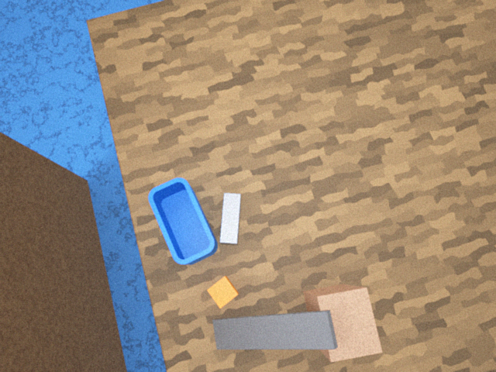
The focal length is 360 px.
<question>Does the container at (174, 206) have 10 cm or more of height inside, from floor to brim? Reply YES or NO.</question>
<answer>NO</answer>
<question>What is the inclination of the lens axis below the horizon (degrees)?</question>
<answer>77</answer>
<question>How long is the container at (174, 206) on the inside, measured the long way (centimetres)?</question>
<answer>11</answer>
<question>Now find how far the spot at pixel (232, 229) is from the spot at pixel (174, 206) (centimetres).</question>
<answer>11</answer>
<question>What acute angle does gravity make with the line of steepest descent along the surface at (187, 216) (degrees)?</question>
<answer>90</answer>
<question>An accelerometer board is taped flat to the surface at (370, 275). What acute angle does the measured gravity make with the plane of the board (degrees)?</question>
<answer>90</answer>
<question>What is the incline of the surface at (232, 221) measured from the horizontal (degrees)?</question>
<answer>0</answer>
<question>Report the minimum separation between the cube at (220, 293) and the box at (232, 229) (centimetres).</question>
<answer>5</answer>
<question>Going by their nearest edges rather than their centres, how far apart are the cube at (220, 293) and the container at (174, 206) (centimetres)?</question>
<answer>4</answer>
